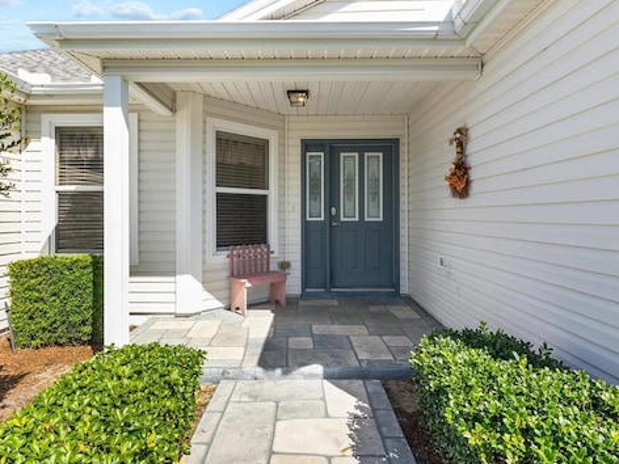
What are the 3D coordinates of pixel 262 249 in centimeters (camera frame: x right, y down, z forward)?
(-62, 23, 524)

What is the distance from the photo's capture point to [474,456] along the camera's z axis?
1551 mm

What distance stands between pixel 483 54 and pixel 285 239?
128 inches

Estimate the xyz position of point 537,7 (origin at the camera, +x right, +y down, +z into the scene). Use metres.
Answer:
(1.42, -1.41, 2.51)

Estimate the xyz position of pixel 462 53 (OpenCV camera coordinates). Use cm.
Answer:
(123, -145, 323)

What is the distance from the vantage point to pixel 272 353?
11.1 feet

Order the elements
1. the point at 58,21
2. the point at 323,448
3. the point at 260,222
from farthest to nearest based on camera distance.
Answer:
1. the point at 260,222
2. the point at 58,21
3. the point at 323,448

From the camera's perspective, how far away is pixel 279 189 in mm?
5447

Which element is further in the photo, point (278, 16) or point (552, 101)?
point (278, 16)

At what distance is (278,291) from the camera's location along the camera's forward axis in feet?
16.9

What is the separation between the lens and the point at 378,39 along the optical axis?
117 inches

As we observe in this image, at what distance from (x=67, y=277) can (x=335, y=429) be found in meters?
3.00

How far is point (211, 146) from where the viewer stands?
4.70m

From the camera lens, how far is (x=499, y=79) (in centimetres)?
304

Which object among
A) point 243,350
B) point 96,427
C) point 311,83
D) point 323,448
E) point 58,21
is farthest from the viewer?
point 311,83

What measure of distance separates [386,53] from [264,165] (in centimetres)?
255

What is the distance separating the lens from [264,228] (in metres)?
5.37

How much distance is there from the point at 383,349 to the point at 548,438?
2163mm

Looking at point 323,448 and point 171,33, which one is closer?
point 323,448

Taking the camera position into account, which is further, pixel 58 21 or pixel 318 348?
pixel 318 348

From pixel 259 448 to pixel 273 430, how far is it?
0.19m

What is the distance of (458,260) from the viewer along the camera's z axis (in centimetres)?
391

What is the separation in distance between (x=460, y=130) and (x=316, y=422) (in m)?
2.79
